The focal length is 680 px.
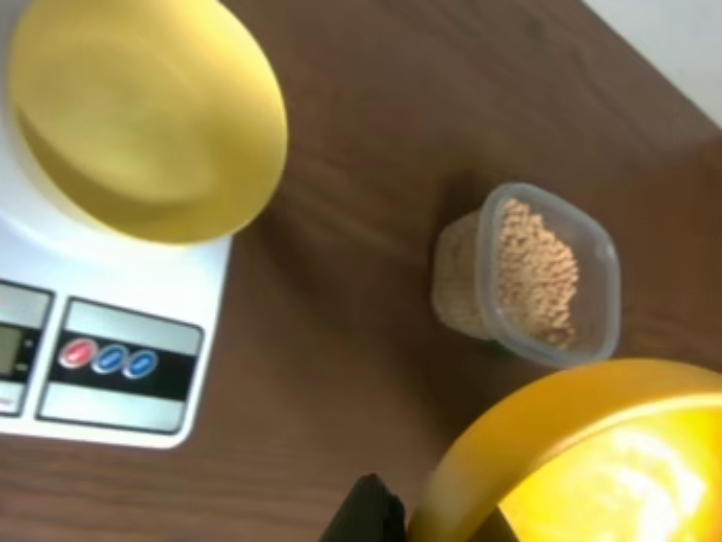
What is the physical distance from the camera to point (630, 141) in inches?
29.07

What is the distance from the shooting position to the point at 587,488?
12.1cm

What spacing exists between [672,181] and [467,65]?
0.377m

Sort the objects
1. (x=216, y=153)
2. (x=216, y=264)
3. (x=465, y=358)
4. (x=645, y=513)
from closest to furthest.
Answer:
(x=645, y=513) → (x=216, y=153) → (x=216, y=264) → (x=465, y=358)

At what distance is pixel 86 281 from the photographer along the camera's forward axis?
1.055 feet

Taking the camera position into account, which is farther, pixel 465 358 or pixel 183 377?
pixel 465 358

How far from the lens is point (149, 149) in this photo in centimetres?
33.2

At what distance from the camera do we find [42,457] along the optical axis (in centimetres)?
32.1

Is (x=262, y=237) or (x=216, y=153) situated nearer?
(x=216, y=153)

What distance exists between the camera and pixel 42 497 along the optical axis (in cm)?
31.8

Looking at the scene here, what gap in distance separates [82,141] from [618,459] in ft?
0.897

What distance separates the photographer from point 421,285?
1.617ft

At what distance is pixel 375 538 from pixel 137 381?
28.3cm

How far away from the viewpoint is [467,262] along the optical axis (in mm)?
459

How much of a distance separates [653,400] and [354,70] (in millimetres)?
426

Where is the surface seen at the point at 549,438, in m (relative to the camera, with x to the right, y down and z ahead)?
(0.023, 0.021, 0.082)

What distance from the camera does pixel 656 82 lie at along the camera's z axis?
0.800 meters

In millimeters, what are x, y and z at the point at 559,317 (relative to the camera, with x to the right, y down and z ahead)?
(160, 37, 534)

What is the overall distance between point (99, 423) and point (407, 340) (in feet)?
0.713

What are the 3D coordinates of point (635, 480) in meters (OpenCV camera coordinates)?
(0.052, 0.040, 0.123)

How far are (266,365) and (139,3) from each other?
201 millimetres

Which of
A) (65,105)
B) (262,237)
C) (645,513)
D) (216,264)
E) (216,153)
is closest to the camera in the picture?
(645,513)
